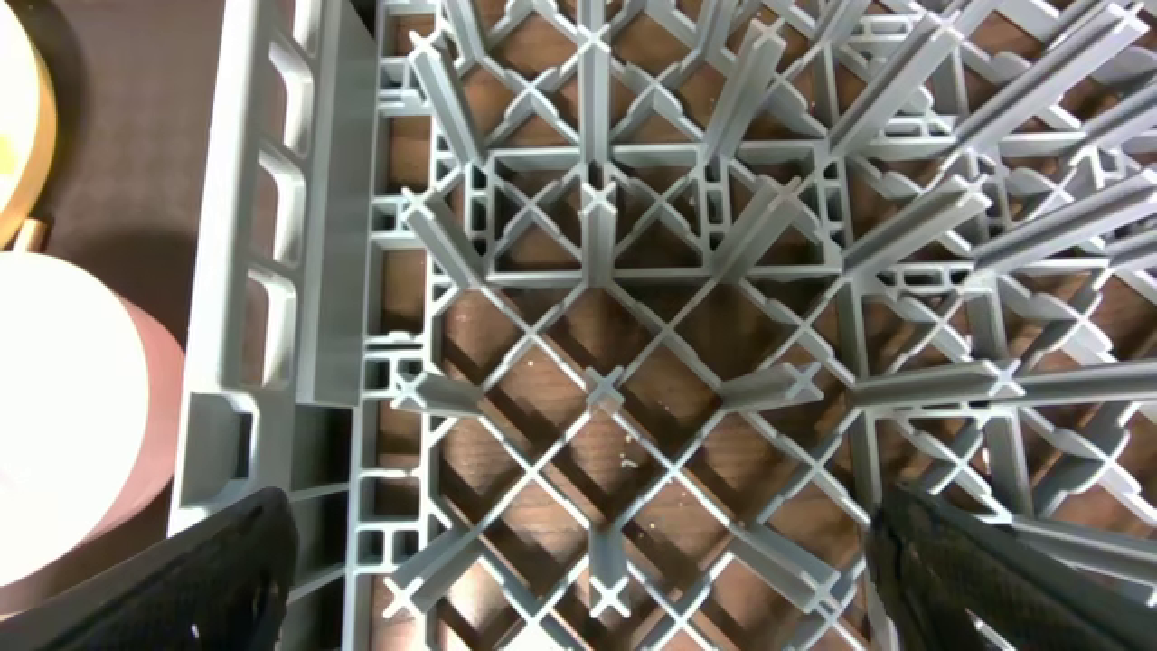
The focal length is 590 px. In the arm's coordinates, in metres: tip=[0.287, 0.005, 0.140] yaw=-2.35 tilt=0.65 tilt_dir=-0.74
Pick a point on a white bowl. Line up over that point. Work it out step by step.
White bowl: at (73, 434)
Spot straight below the gripper: (586, 488)
Offset right in the picture ~ -0.178 m
Offset up in the picture ~ 0.019 m
Picture right, in the arm's axes = (cos(yaw), sin(yaw)) = (cos(-2.35), sin(-2.35)) = (-0.703, -0.711)
Picture up, in the arm's axes = (-sin(yaw), cos(yaw)) = (0.711, -0.703)
Move = offset right * picture right + offset up * picture up = -0.178 * (-0.703, -0.711) + 0.019 * (0.711, -0.703) = (0.139, 0.113) m
New position = tip + move = (0.287, 0.005) + (0.139, 0.113) = (0.426, 0.118) m
Length of the move = sqrt(0.139**2 + 0.113**2) = 0.179 m
Lined up before moving (within 0.02 m)? 0.179 >= 0.02, so no
